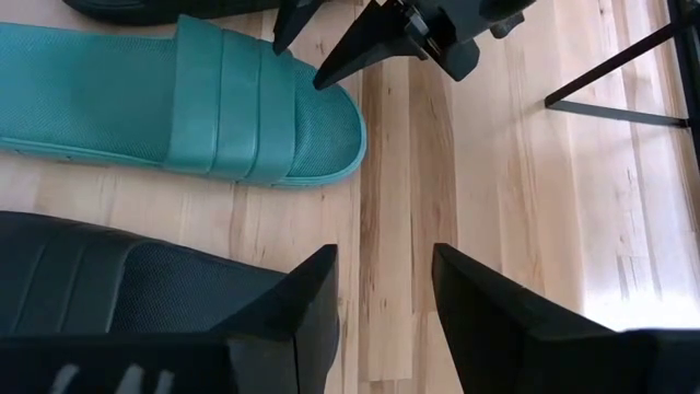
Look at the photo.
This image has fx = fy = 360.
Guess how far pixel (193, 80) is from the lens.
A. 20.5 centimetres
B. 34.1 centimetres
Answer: A
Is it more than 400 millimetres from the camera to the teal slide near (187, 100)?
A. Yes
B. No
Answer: B
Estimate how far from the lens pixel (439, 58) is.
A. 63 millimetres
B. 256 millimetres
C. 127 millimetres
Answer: B
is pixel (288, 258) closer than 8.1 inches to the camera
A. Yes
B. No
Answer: B
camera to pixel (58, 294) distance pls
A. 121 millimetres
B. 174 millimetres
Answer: B
